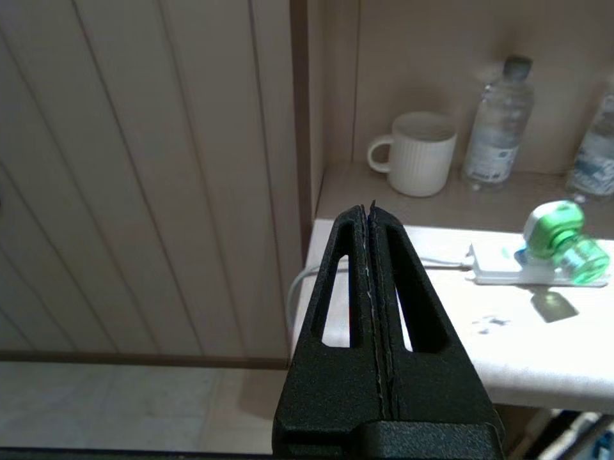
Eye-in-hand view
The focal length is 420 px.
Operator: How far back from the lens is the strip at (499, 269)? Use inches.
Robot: 18.5 in.
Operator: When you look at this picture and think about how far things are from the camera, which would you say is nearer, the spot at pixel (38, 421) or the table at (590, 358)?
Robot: The table at (590, 358).
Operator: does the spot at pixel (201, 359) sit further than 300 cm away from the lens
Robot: No.
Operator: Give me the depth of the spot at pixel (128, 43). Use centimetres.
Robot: 62.4 cm.
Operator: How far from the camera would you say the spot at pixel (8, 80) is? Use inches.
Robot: 27.1 in.
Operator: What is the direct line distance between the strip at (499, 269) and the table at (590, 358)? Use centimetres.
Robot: 12.7 cm.
